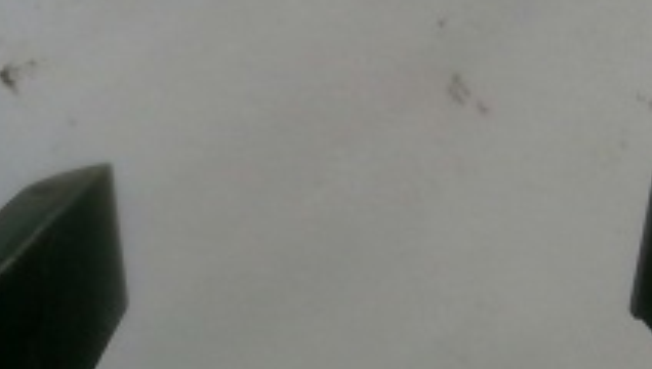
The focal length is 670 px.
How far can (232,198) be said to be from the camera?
218 mm

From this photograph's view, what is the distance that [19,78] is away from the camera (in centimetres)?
21.3

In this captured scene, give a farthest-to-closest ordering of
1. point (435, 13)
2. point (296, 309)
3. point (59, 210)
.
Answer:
point (296, 309) → point (435, 13) → point (59, 210)

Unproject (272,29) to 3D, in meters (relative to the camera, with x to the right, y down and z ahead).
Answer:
(-0.017, -0.049, 0.207)

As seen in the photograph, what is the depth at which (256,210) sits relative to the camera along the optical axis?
21.9 cm

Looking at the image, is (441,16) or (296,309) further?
(296,309)

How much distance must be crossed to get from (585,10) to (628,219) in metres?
0.068

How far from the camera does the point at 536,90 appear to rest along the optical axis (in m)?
0.208

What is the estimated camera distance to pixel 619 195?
214 mm

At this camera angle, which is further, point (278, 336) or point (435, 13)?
point (278, 336)

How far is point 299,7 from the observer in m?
0.206

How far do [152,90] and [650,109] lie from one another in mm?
157

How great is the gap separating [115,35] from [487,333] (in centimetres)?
15.6

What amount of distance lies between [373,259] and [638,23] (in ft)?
0.360

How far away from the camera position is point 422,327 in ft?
0.738

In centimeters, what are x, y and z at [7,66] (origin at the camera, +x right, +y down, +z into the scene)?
(-10.3, -3.8, 21.2)

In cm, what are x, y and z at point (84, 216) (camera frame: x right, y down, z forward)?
(-3.3, 0.4, 9.0)

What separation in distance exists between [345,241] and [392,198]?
0.021 meters

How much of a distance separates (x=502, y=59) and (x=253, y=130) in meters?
0.081

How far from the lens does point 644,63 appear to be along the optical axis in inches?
8.09

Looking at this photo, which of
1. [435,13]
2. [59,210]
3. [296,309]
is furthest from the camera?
[296,309]

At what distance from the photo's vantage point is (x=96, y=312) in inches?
3.70
